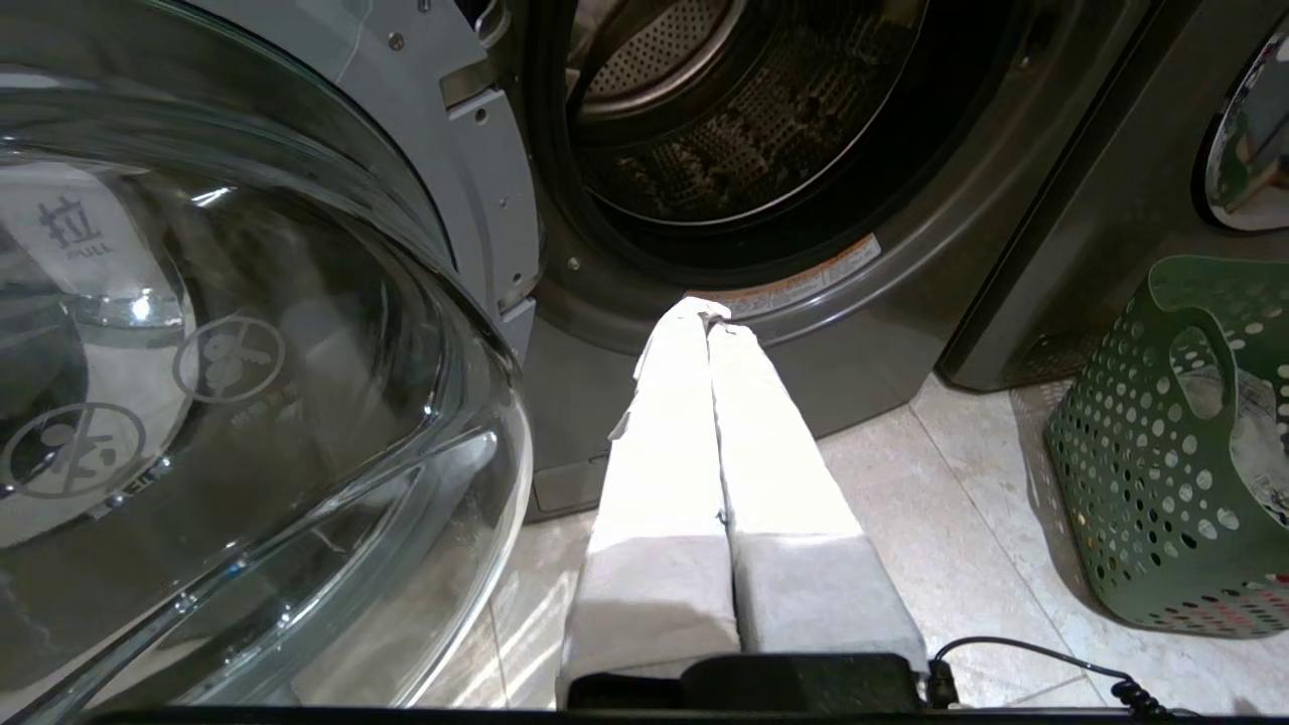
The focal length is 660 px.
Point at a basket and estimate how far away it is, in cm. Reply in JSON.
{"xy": [1183, 542], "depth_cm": 69.9}
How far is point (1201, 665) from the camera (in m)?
0.797
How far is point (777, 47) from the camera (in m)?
0.944
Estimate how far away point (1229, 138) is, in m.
0.683
